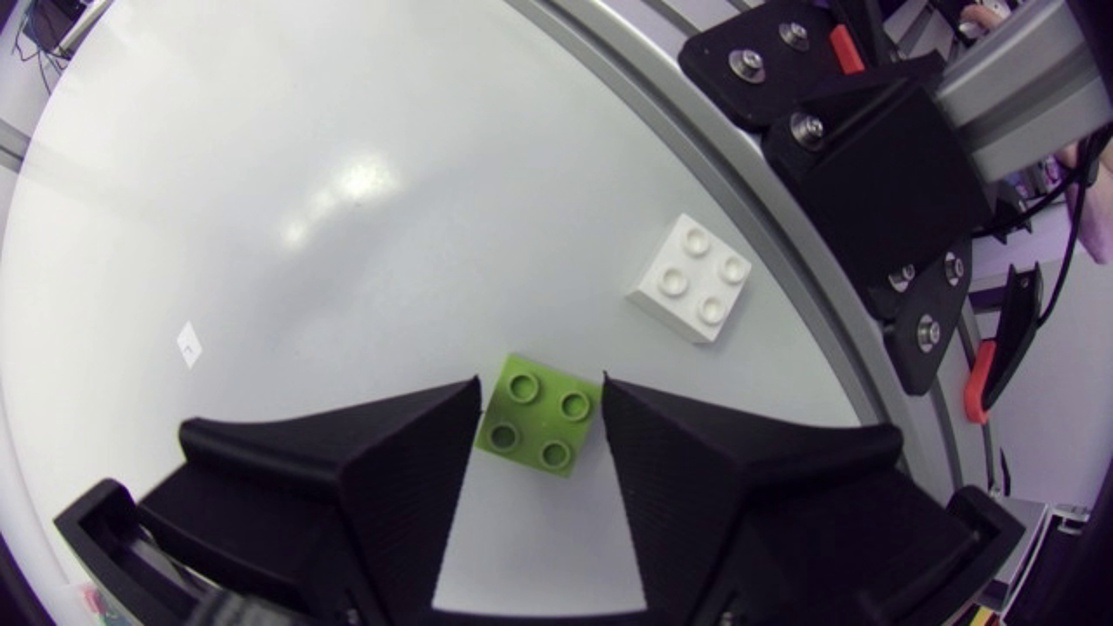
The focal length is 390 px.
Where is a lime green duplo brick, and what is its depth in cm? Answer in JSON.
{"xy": [541, 414], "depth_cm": 11.6}
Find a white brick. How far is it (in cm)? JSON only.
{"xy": [691, 277], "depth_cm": 12.2}
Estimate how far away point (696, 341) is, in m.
0.13
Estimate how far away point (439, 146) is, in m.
0.15
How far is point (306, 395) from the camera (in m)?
0.13
